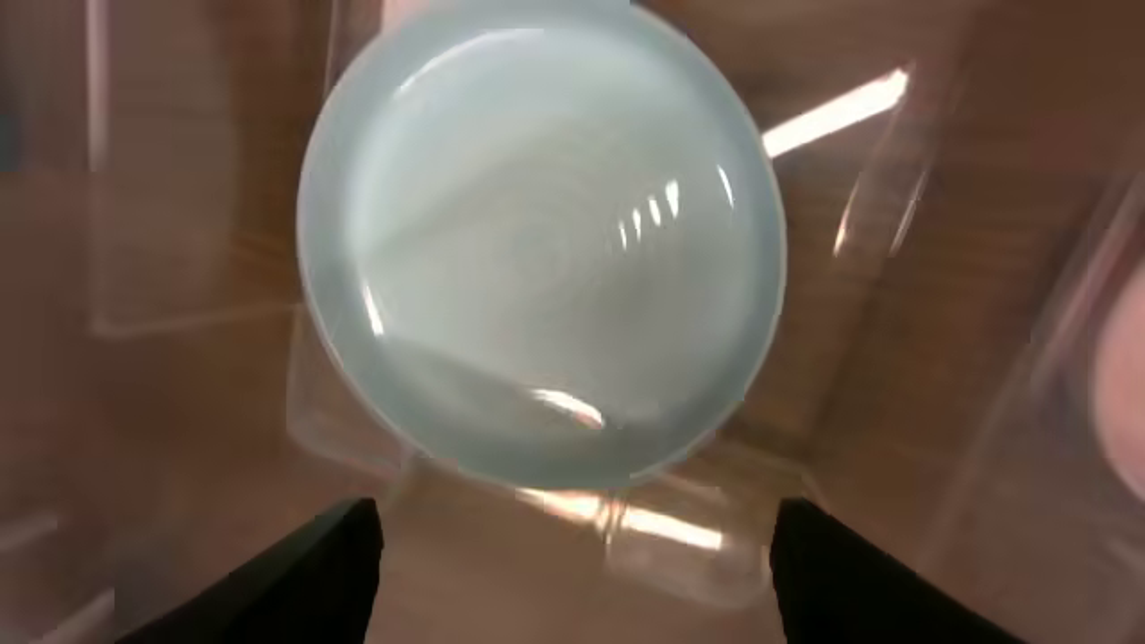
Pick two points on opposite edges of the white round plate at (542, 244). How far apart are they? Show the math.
Real size ≈ 18.2 cm
Edges: (299, 244), (784, 244)
Size in the image = 784 − 299 = 485 px
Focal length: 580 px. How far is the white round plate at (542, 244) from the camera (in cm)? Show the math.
Distance from the camera = focal length × real size / size in the image = 580 × 18.2 / 485 = 21.8 cm
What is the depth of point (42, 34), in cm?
28.1
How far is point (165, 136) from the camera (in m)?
0.277
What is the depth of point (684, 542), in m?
0.256
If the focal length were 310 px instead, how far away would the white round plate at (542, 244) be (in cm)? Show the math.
Distance from the camera = focal length × real size / size in the image = 310 × 18.2 / 485 = 11.6 cm
